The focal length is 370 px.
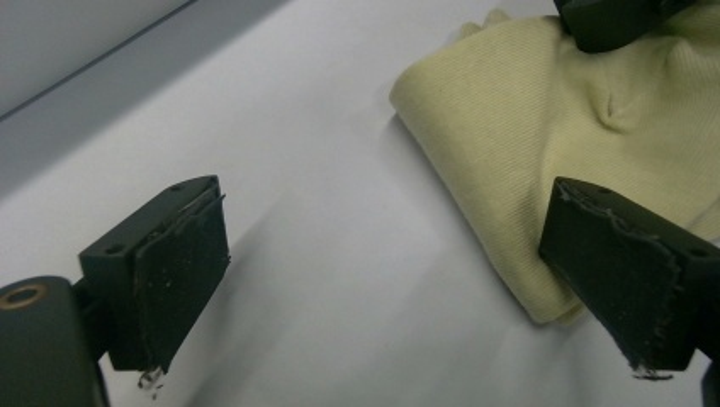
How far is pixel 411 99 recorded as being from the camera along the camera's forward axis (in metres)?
0.106

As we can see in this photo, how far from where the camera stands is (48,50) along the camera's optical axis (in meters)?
0.121

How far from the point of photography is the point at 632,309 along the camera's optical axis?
6.4 centimetres

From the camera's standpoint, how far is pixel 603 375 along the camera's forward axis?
0.315ft

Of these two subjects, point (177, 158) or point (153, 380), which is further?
point (177, 158)

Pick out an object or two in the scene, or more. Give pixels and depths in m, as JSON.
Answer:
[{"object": "cloth", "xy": [542, 128], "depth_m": 0.097}]

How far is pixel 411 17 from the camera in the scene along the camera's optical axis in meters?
0.152

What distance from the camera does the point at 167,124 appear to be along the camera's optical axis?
128 millimetres

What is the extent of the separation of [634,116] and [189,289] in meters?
0.129

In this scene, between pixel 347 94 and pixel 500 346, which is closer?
pixel 500 346

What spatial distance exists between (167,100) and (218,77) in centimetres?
2.0

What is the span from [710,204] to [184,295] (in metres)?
0.134

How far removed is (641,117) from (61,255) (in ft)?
0.574

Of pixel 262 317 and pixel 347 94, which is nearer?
pixel 262 317

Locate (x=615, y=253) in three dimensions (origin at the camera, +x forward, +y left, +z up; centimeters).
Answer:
(6.7, -4.7, -0.9)

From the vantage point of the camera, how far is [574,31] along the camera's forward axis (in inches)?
4.15

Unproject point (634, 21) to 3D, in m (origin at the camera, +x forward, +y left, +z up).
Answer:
(0.103, -0.077, 0.052)

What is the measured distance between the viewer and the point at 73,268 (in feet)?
0.349
